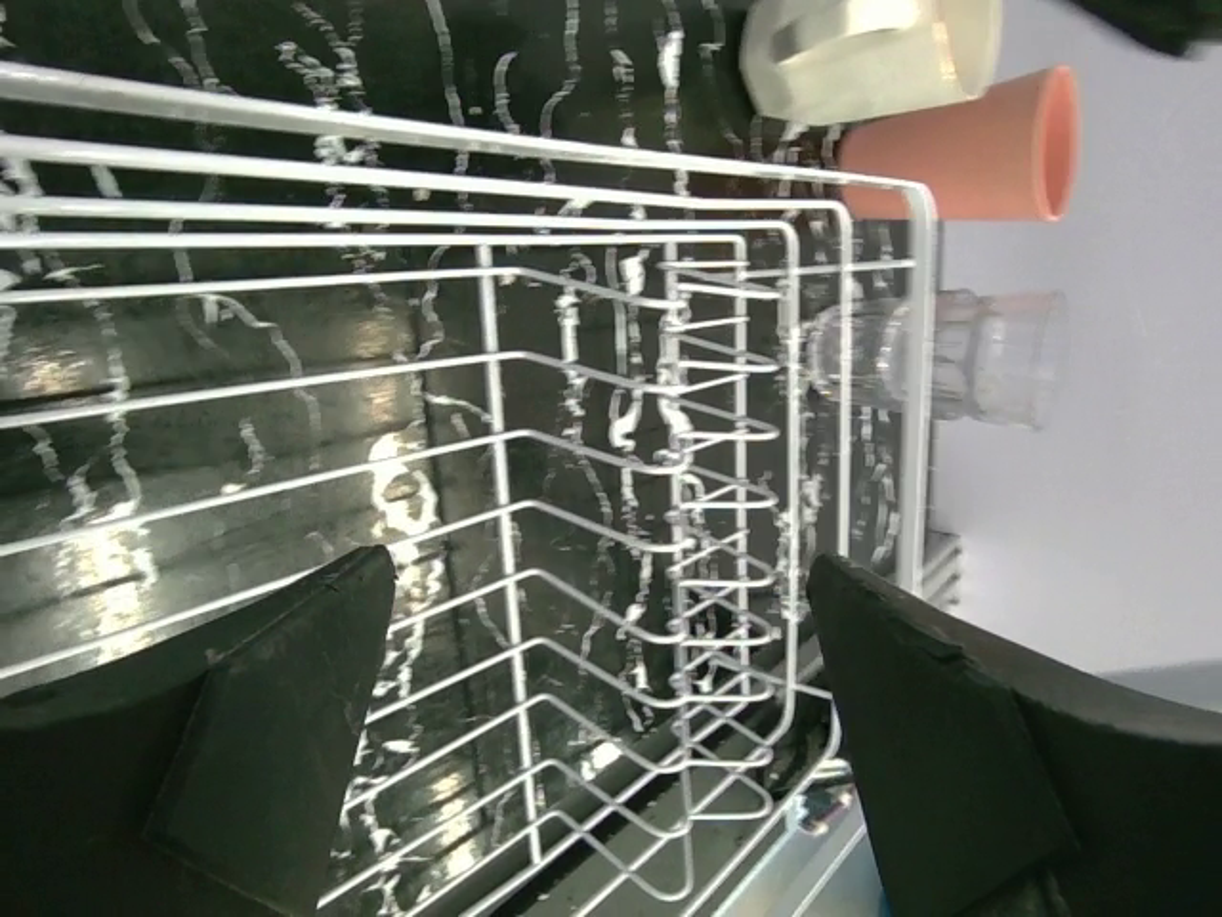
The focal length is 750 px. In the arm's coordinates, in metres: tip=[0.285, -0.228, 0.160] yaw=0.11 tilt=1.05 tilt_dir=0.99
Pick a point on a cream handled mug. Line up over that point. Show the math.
Cream handled mug: pixel (825, 62)
Spot straight below the gripper: (276, 480)
Error right in the image ≈ 0.253 m
Error up in the image ≈ 0.191 m
Image right, in the arm's axes = (cos(yaw), sin(yaw)) = (cos(0.11), sin(0.11)) = (0.994, 0.110)
Image up, in the arm's axes = (-sin(yaw), cos(yaw)) = (-0.110, 0.994)
Move = error right × image right + error up × image up = 0.253 × (0.994, 0.110) + 0.191 × (-0.110, 0.994) = (0.230, 0.218) m
New position = tip + move = (0.285, -0.228) + (0.230, 0.218) = (0.515, -0.010) m
Distance to move = √(0.230² + 0.218²) = 0.317 m
Lined up before moving (within 0.02 m)? 0.317 ≥ 0.02, so no
